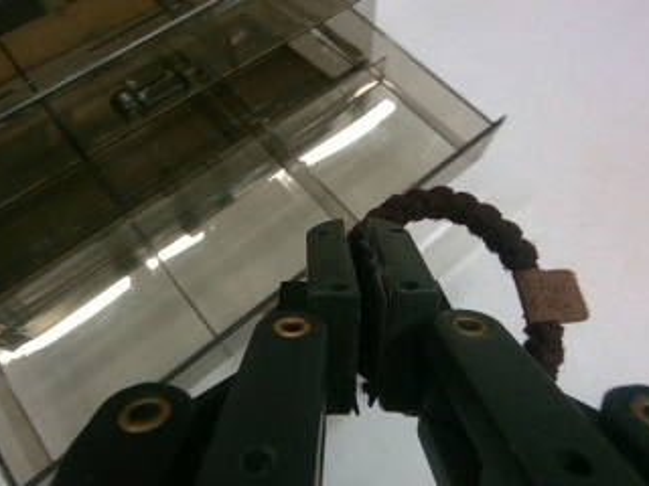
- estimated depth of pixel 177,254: 22 centimetres.
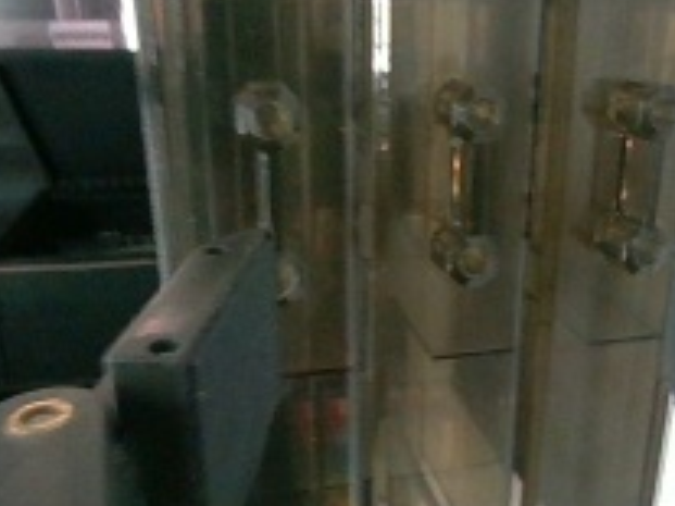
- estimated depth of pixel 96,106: 158 centimetres.
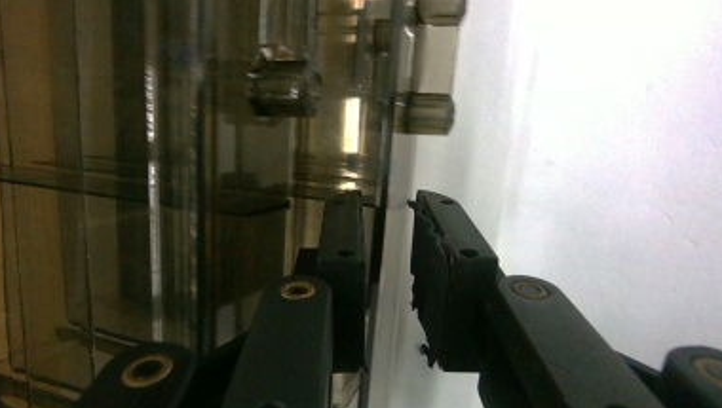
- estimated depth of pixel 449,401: 16 centimetres.
